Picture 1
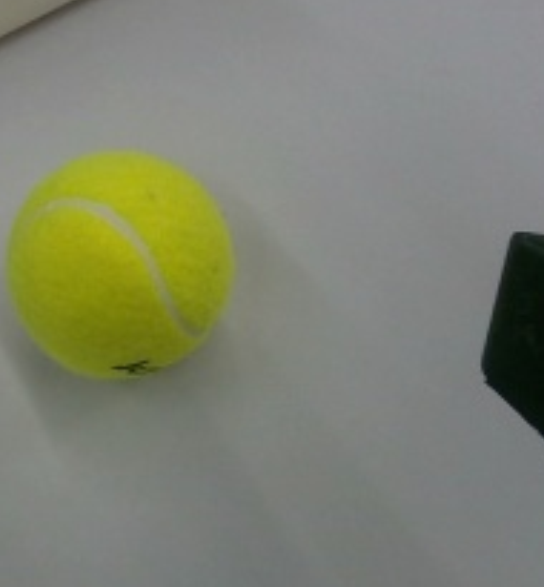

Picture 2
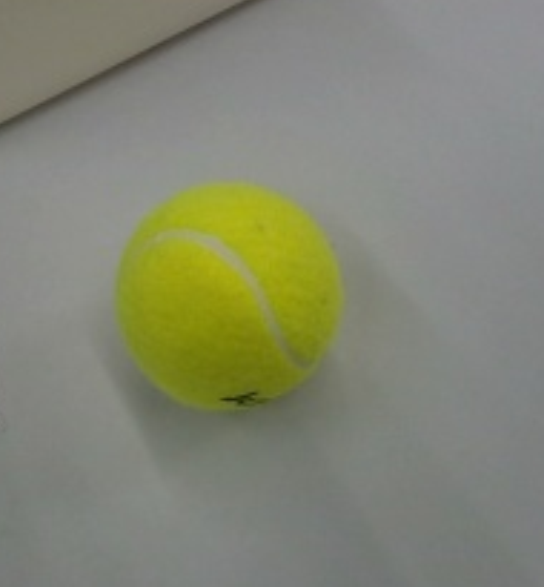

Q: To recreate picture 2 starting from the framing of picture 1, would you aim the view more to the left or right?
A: Left
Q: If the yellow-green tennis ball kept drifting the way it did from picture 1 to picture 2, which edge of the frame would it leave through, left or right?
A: Right
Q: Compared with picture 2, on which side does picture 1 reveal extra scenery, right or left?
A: Right
